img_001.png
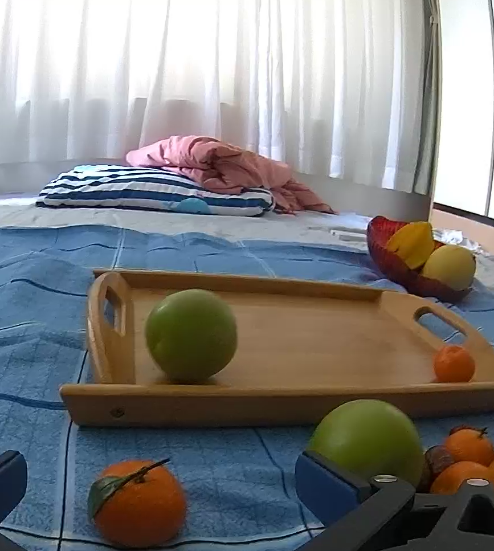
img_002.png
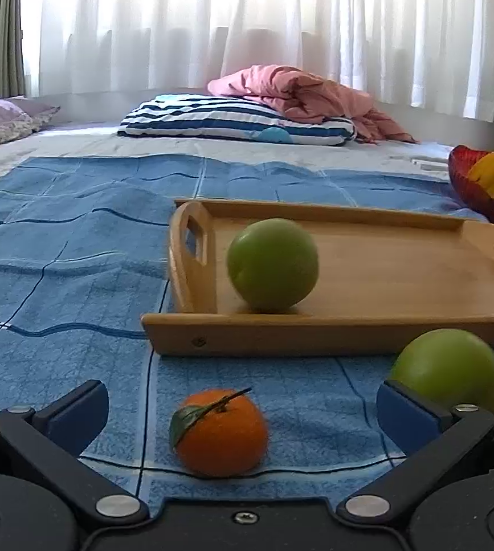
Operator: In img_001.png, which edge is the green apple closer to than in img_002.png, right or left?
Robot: Left
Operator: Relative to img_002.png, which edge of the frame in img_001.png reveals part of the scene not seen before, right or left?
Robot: Right
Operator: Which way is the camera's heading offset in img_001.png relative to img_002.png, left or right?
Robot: Right
